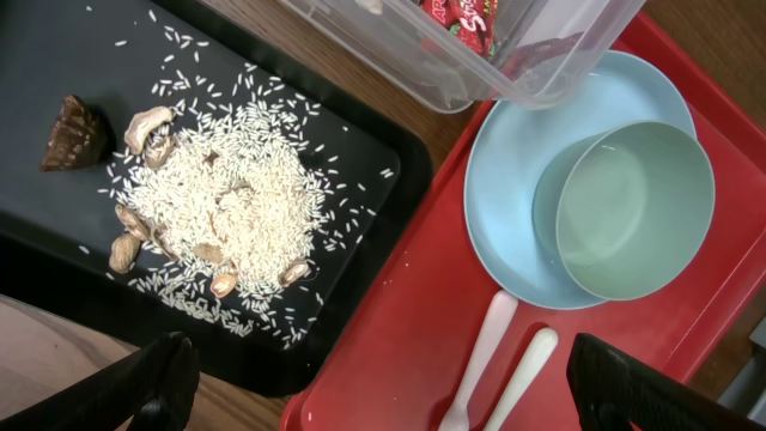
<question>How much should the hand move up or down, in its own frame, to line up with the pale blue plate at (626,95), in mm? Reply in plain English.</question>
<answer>Shift 29mm up.</answer>
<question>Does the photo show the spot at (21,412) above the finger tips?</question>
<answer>No.</answer>
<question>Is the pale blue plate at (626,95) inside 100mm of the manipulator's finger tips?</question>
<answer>no</answer>
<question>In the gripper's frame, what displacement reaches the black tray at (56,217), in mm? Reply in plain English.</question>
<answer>The fingertips will meet the black tray at (56,217) after a gripper-frame move of 200mm to the left, 32mm down and 141mm forward.</answer>
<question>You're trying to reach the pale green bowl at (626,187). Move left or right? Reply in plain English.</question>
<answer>Right, no doubt.</answer>
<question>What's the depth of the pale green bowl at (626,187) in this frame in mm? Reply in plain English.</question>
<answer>Roughly 297mm from the viewpoint.</answer>
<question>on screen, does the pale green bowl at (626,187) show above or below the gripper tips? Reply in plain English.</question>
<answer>In the frame, the pale green bowl at (626,187) is above the gripper tips.</answer>
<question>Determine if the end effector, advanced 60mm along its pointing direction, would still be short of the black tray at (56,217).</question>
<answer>yes</answer>
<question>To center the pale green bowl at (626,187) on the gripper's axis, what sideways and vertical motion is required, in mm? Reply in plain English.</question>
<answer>The gripper should go 188mm to the right and 38mm down.</answer>
